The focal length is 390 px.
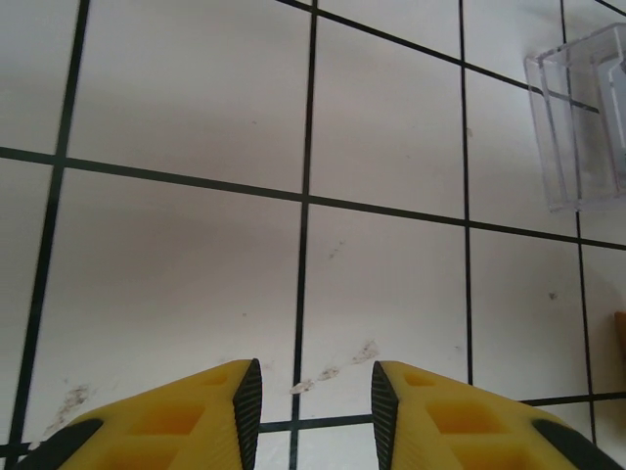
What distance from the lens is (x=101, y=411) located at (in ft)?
0.216

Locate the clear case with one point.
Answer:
[581, 117]

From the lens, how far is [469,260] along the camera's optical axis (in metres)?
0.217

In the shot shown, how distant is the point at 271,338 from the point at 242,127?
94 mm

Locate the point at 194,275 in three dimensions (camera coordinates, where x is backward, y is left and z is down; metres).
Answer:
(-0.157, 0.048, 0.016)

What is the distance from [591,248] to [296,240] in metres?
0.216

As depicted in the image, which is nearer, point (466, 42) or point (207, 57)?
point (207, 57)

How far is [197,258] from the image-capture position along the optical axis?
15.9cm

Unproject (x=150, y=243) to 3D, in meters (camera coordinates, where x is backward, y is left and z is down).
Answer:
(-0.152, 0.064, 0.002)

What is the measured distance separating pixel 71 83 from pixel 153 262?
0.076 metres

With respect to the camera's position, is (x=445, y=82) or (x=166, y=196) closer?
(x=166, y=196)

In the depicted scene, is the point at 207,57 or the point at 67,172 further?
the point at 207,57

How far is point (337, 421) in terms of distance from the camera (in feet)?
0.568

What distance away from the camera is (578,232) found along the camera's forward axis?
0.259 meters

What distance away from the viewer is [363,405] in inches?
7.06

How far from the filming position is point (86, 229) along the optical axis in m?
0.144

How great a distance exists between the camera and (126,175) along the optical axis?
152mm

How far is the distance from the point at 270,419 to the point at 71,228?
0.109 meters
